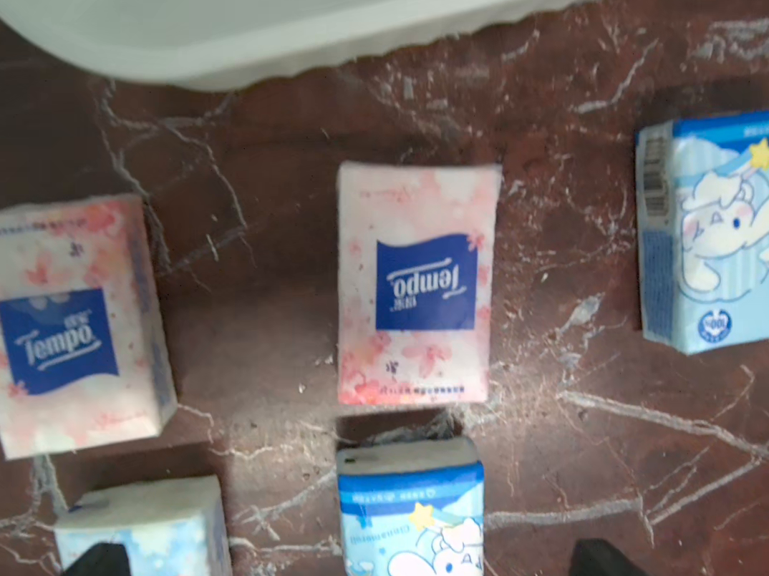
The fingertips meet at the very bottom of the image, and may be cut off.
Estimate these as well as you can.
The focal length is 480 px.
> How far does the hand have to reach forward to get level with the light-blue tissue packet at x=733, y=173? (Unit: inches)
3.6in along the approach axis.
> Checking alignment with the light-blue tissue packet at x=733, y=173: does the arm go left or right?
Right.
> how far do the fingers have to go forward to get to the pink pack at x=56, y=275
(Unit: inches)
About 2.8in, forward only.
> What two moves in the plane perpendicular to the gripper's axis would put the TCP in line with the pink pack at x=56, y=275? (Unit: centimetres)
You'd move 9.0cm to the left and 2.5cm up.
